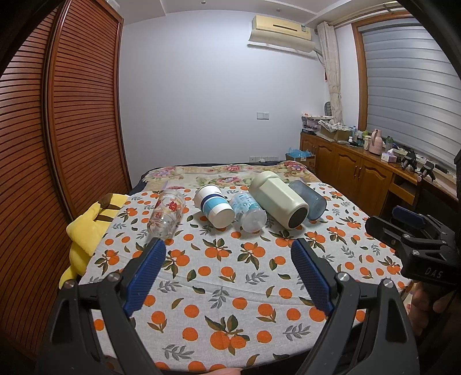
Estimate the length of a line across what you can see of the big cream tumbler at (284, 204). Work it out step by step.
Actual span ≈ 15.1 cm
Edges: (255, 176), (302, 222)
Span in the image = √((302 − 255)² + (222 − 176)²) = 66 px
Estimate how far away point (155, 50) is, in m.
1.579
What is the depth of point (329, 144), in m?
1.729
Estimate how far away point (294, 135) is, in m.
2.348
